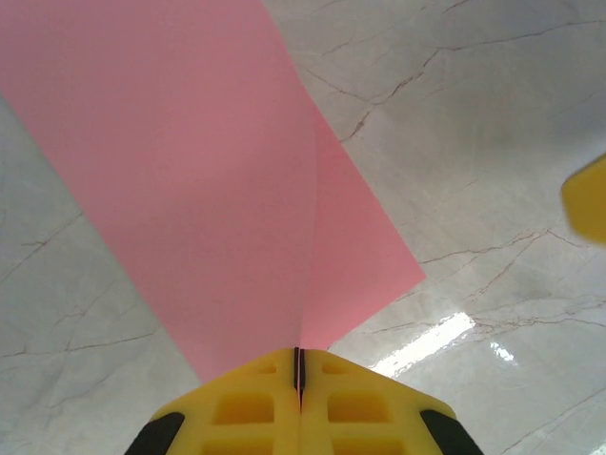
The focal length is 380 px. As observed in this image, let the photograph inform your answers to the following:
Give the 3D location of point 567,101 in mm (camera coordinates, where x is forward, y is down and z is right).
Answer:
(156, -52, 110)

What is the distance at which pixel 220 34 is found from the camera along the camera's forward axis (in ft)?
0.465

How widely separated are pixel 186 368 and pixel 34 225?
0.076m

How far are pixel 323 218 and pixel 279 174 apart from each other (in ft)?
0.079

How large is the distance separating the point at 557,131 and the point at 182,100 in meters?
0.152

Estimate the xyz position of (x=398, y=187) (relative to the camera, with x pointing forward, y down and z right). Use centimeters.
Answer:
(14.8, -1.6, 3.8)

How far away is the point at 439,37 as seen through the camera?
0.495 ft

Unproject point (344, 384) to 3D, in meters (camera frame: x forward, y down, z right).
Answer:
(0.071, 0.030, 0.008)

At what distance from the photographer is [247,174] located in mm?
142

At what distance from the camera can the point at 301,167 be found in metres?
0.144

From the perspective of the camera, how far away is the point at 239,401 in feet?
0.229

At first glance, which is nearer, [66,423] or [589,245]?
[66,423]

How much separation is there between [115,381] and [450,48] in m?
0.183

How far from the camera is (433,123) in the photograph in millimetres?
150

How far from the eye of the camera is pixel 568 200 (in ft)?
0.309

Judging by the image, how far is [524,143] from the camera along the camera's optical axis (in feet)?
0.505

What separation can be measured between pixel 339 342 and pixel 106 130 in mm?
119

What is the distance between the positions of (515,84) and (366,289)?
104 millimetres

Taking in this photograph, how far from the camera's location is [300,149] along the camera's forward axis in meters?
0.144
